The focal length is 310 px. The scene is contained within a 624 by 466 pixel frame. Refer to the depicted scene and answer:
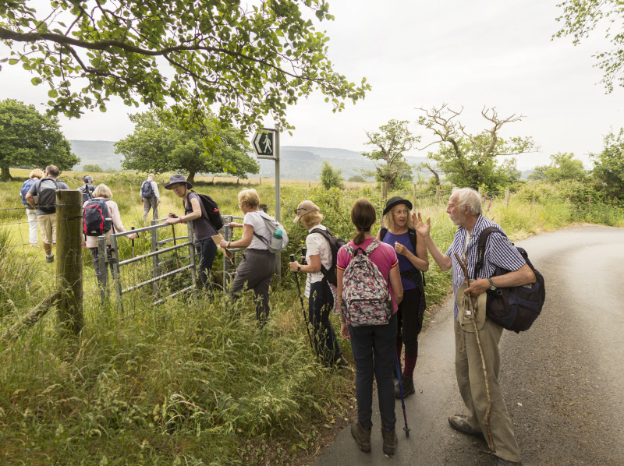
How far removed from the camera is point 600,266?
8125 mm

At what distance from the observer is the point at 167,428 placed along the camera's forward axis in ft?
7.63

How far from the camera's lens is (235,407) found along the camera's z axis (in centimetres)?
244

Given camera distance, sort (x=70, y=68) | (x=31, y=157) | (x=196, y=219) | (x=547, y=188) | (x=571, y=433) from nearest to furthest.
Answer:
(x=571, y=433)
(x=70, y=68)
(x=196, y=219)
(x=547, y=188)
(x=31, y=157)

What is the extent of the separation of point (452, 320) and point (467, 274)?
303 cm

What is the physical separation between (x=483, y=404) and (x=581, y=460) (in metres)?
0.85

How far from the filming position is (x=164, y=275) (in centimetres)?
417

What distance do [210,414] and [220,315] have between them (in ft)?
3.66

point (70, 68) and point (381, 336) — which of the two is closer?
point (381, 336)

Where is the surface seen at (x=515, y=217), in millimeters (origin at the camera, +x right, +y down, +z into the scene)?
(8506, -637, 13055)

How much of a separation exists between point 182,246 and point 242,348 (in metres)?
2.22

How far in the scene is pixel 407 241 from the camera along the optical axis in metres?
3.05

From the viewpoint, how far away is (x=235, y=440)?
2340 mm

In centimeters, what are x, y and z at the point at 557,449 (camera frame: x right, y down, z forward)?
(194, 171, 247)

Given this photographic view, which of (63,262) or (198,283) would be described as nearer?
(63,262)

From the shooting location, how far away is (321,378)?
3.16 meters

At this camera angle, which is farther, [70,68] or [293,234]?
[293,234]

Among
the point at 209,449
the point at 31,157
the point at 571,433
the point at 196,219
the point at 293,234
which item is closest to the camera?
the point at 209,449

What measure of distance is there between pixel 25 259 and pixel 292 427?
3.74 meters

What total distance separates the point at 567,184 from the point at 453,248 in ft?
78.0

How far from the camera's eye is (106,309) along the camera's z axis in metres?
2.96

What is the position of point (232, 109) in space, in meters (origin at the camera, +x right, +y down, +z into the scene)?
(-1.09, -1.70, 4.28)

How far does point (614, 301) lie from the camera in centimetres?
574
